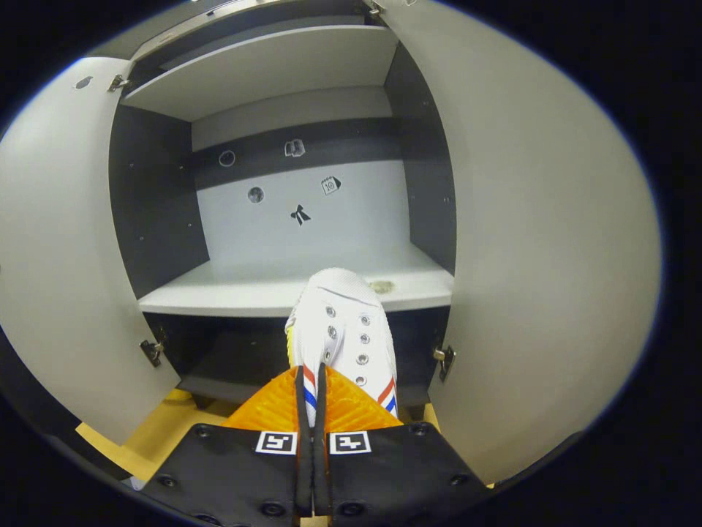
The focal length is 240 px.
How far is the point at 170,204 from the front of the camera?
0.352 meters

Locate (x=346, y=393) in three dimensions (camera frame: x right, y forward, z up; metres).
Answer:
(0.001, 0.101, -0.073)

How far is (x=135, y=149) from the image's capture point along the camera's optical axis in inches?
9.00

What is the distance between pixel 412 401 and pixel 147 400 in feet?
1.409

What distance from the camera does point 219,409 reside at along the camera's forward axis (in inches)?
13.84

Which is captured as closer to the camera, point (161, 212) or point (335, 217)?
point (161, 212)

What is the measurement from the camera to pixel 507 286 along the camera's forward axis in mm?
155

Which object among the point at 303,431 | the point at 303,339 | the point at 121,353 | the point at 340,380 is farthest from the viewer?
the point at 121,353

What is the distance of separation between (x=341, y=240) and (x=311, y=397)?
1.406 feet

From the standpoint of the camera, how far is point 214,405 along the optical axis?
36.0cm

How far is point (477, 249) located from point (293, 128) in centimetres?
44.4

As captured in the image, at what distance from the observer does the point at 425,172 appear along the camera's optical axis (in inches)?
13.38

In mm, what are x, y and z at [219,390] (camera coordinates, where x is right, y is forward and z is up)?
(-215, 297, -249)

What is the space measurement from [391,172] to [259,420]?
504 mm

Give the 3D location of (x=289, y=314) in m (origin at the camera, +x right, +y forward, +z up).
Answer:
(-0.072, 0.265, -0.069)

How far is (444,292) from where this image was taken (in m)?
0.271

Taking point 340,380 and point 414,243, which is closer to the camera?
point 340,380

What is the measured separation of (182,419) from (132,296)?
0.337 metres

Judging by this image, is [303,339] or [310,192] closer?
[303,339]

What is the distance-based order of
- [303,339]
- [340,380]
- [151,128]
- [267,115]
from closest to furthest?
[340,380]
[303,339]
[151,128]
[267,115]

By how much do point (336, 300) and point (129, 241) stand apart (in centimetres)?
35.3

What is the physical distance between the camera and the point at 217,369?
349mm

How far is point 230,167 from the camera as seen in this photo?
1.413 ft
